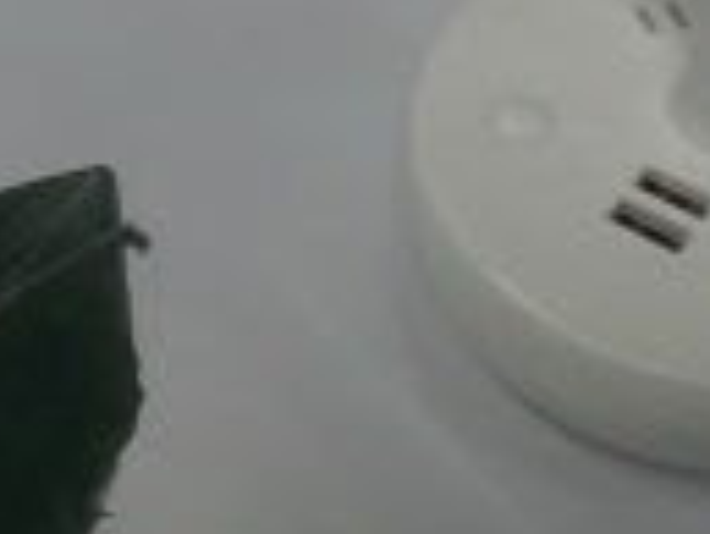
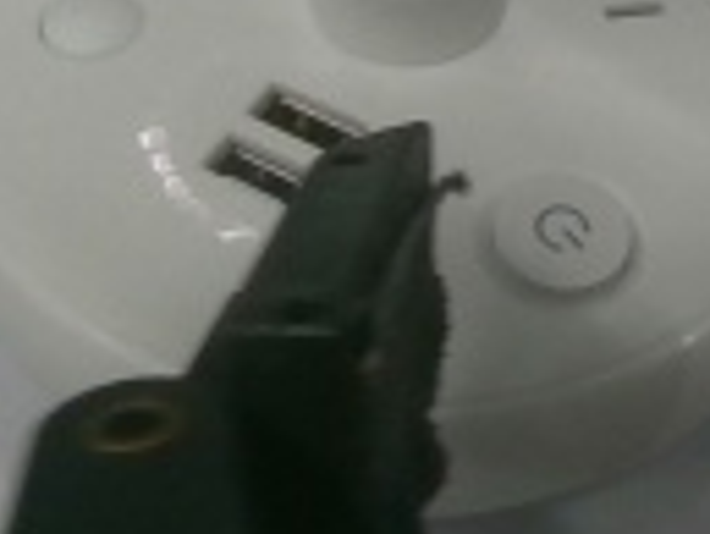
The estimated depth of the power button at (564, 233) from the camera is 13 centimeters.
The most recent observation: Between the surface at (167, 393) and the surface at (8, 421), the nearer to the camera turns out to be the surface at (167, 393).
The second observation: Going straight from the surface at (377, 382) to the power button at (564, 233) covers 6 centimeters.
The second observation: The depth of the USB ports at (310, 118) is 14 centimeters.
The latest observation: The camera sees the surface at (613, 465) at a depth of 13 centimeters.
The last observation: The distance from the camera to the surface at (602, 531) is 14 centimeters.
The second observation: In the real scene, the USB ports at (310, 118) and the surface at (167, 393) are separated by 7 centimeters, point to point.
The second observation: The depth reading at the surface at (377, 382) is 8 centimeters.
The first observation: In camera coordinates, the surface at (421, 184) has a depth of 20 centimeters.
